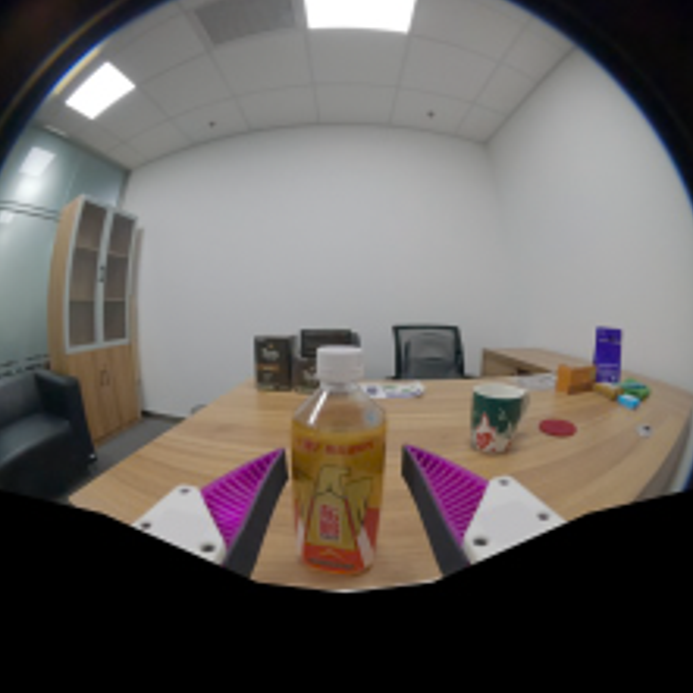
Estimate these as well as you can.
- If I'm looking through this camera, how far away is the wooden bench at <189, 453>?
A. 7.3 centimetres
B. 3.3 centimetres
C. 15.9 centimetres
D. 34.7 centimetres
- D. 34.7 centimetres
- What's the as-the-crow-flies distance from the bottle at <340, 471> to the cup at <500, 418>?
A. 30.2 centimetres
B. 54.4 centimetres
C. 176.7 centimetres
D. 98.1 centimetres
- A. 30.2 centimetres
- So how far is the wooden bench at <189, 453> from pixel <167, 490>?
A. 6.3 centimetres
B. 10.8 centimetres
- B. 10.8 centimetres
